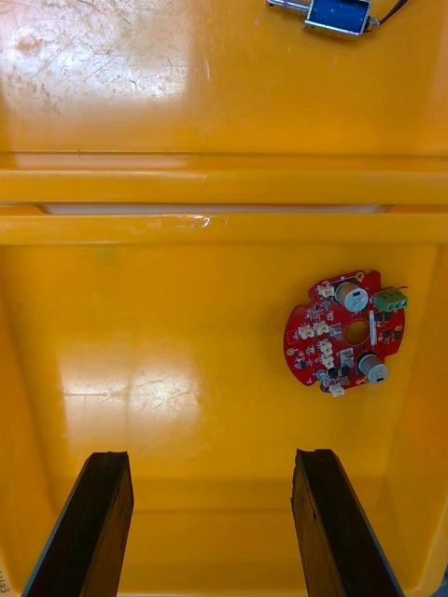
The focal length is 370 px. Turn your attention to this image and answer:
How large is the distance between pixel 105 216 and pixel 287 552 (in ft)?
1.038

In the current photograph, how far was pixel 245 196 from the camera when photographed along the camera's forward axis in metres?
0.169

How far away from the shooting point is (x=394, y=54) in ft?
0.666

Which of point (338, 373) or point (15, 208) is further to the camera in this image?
point (338, 373)

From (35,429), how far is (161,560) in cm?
15.5

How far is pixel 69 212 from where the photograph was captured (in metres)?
0.175

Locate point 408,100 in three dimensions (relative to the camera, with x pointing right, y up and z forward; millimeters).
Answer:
(113, 111, 212)

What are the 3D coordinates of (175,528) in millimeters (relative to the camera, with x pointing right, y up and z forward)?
(-36, -215, 327)

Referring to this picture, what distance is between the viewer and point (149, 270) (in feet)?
0.818

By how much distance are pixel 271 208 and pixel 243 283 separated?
0.281 feet

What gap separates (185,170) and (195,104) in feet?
0.226

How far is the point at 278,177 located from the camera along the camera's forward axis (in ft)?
0.546

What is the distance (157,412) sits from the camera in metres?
0.294

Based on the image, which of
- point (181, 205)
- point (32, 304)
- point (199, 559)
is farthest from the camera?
point (199, 559)

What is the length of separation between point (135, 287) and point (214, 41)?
15.6cm

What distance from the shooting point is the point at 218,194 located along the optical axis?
16.9 cm

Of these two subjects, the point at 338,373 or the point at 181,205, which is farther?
the point at 338,373

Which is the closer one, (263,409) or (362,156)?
(362,156)

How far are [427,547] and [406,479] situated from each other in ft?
0.146

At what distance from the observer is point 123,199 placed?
0.169m

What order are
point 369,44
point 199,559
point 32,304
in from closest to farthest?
point 369,44 → point 32,304 → point 199,559

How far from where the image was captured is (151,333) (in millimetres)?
267

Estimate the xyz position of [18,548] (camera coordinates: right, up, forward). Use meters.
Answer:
(-0.154, -0.203, 0.284)
